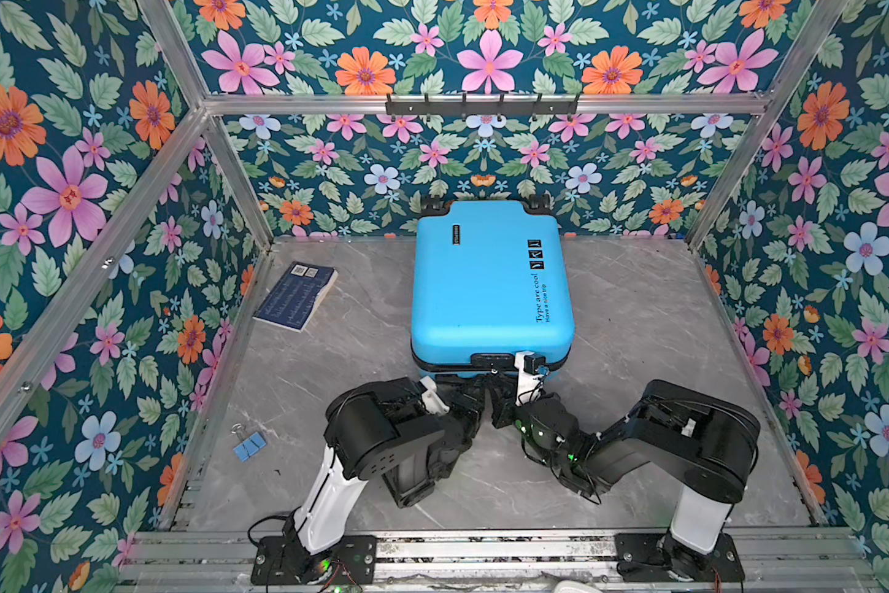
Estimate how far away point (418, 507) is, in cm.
80.9
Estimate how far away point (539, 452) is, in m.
0.741
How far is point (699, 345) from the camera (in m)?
1.019
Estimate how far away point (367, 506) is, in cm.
80.9
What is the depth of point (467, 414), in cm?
81.1
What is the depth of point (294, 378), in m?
0.970
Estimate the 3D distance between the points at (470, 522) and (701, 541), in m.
0.366
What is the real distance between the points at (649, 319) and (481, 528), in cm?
60.3
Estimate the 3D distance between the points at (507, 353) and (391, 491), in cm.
30.0
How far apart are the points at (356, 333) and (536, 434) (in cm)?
50.7
